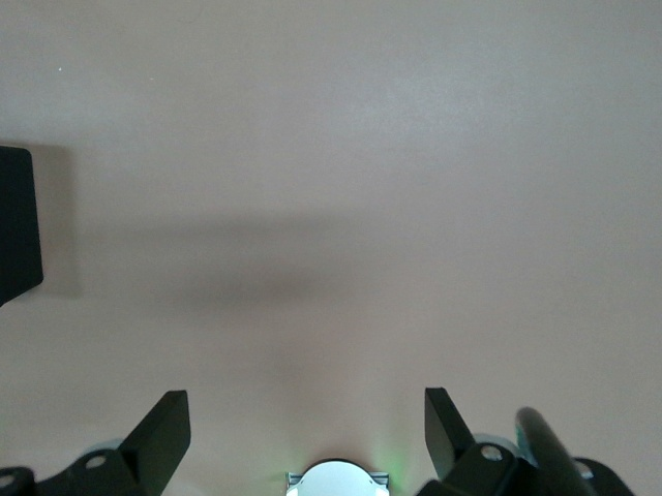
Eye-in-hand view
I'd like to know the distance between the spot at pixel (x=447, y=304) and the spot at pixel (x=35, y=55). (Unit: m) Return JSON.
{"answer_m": 0.722}
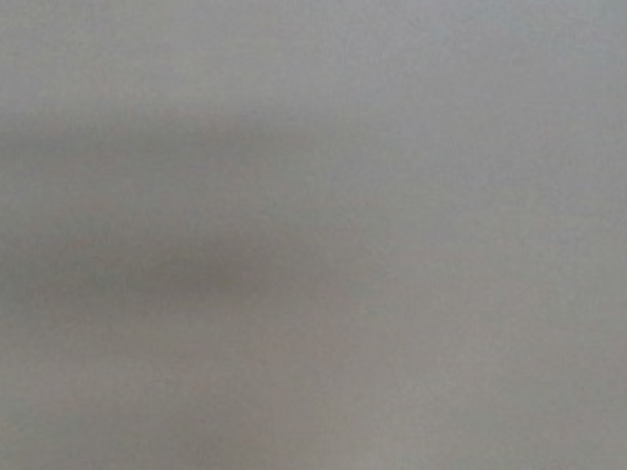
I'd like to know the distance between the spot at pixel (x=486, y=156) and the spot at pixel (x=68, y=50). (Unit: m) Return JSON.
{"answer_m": 0.307}
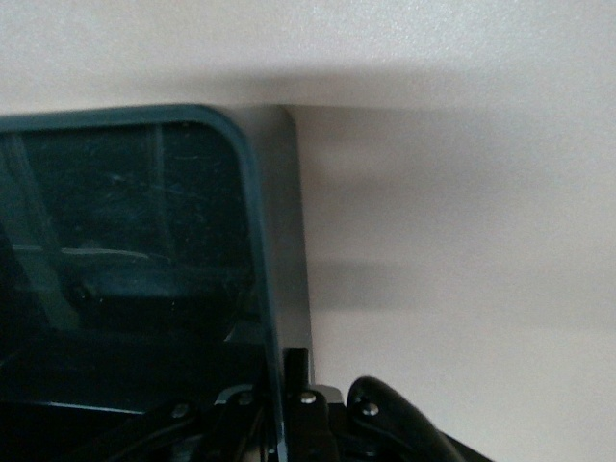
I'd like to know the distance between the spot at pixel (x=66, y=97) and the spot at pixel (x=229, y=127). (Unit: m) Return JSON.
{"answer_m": 0.141}
